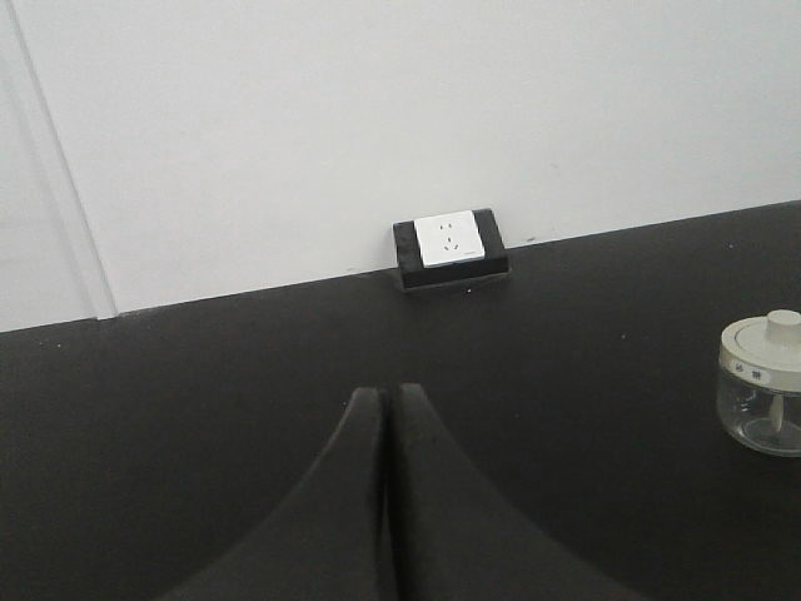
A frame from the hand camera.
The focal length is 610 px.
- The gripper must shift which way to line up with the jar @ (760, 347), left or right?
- I'm going with right.
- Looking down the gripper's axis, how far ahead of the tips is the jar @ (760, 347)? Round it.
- The jar @ (760, 347) is 0.28m ahead.
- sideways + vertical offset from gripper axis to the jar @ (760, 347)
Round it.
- You'd move 0.26m right and 0.14m down.
